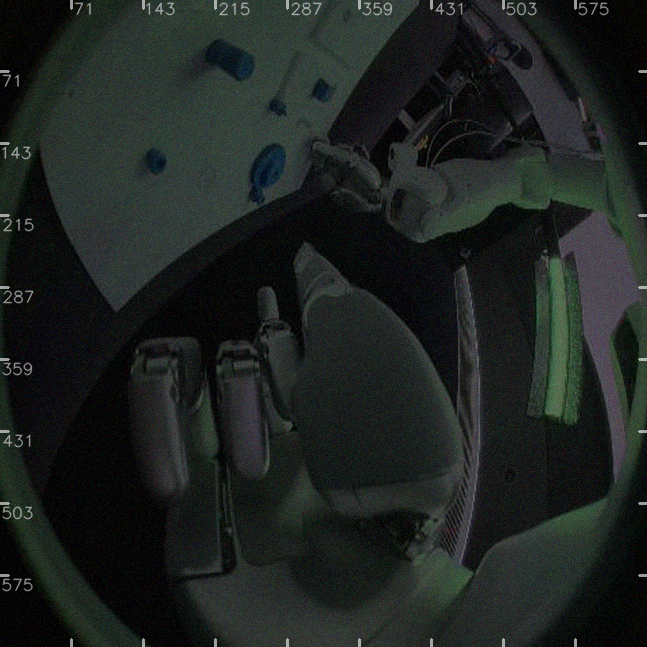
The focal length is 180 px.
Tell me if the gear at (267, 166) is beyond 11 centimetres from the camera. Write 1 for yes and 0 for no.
1
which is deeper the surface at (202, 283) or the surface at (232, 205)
The surface at (202, 283)
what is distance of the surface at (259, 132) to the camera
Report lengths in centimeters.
Approx. 16.3 centimetres
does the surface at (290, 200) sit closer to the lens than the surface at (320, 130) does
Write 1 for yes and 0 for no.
0
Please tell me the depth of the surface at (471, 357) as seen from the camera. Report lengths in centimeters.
Approx. 140.1 centimetres
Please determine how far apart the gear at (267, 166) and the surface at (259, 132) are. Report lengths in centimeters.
Approx. 4.6 centimetres
